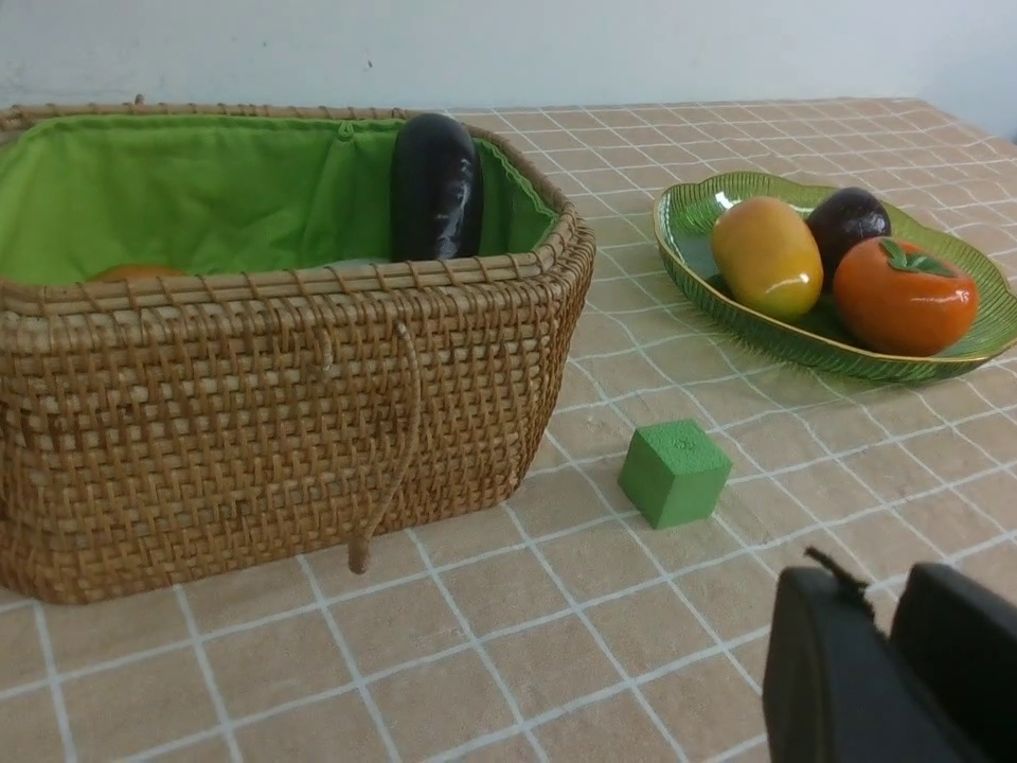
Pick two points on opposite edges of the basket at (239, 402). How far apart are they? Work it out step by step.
True span ≈ 20.1 cm
Opposite edges: (225, 106), (238, 568)
Span in pixels = √((238 - 225)² + (568 - 106)²) = 462 px
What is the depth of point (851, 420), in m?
0.562
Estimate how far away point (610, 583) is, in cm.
42.0
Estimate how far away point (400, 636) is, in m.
0.377
